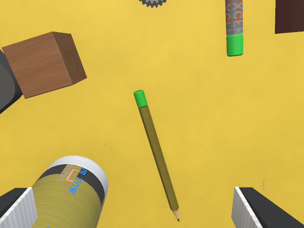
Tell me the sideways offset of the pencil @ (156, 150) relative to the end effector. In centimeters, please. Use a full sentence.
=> The lateral offset of the pencil @ (156, 150) from the gripper fingertips is 1.1 centimeters right.
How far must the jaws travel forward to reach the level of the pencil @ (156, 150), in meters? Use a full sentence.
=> The fingertips would draw level with the pencil @ (156, 150) after a forward move of 0.087 meters.
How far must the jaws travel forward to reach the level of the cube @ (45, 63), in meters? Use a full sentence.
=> For the fingertips to be even with the cube @ (45, 63), the arm must advance 0.060 meters.
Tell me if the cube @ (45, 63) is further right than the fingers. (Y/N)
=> N
